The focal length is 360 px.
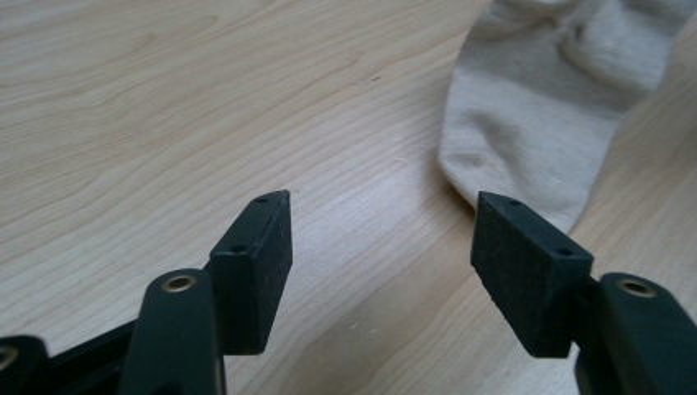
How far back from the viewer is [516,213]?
8.6 centimetres

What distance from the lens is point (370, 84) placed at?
0.702 feet

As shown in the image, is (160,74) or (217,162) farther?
(160,74)

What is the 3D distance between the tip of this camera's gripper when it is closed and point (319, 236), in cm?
4.9

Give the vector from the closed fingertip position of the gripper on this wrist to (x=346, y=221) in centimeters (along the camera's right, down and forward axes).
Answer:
(-1.1, 0.3, 4.7)

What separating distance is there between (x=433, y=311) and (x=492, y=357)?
26mm

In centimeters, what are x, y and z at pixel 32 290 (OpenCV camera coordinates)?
(-12.1, 3.5, 13.5)

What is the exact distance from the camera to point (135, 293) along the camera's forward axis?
0.450 ft

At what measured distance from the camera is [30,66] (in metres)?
0.20

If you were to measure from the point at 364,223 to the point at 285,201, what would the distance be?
70 millimetres

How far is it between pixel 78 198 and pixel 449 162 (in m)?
0.17

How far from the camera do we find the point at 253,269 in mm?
70

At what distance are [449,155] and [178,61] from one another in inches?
6.68

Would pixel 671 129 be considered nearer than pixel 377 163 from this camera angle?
No

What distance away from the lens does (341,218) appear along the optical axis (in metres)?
0.16

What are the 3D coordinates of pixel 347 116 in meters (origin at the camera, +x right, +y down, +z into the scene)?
(-0.001, -0.045, 0.198)

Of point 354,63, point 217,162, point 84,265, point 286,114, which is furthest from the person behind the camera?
point 354,63

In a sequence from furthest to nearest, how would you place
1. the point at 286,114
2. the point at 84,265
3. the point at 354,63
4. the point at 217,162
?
1. the point at 354,63
2. the point at 286,114
3. the point at 217,162
4. the point at 84,265

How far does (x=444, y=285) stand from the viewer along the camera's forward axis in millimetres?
147

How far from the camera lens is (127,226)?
0.501 feet

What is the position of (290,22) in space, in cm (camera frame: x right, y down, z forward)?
(-4.1, -12.1, 24.6)

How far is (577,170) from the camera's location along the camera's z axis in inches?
6.90

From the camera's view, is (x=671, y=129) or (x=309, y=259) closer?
(x=309, y=259)

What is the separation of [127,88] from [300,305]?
0.16 metres

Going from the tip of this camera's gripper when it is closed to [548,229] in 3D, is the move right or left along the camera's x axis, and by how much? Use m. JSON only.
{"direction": "right", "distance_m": 0.035}

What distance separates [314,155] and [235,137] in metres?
0.04

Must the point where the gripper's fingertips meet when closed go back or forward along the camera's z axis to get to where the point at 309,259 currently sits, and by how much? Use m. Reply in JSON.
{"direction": "forward", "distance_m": 0.036}
